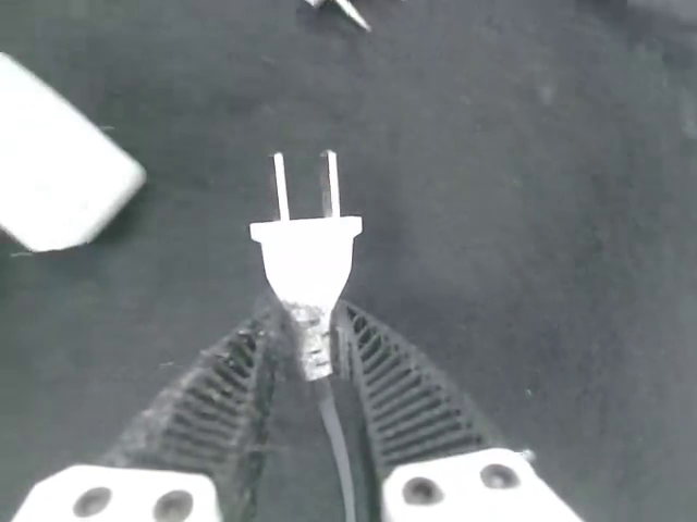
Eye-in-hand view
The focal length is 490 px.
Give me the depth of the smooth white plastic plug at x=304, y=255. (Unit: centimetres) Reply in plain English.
The z-distance from the camera to the smooth white plastic plug at x=304, y=255 is 10.9 centimetres.
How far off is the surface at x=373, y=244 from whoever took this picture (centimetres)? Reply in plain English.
The surface at x=373, y=244 sits 15.4 centimetres from the camera.
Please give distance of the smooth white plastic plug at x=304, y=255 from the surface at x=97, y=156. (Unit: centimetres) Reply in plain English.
The distance from the smooth white plastic plug at x=304, y=255 to the surface at x=97, y=156 is 6.0 centimetres.
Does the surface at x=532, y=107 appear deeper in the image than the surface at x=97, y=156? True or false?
true
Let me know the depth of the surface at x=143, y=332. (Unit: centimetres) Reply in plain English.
The depth of the surface at x=143, y=332 is 14.8 centimetres.
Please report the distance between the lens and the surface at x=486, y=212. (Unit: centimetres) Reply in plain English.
From where the picture was taken, the surface at x=486, y=212 is about 15.8 centimetres away.
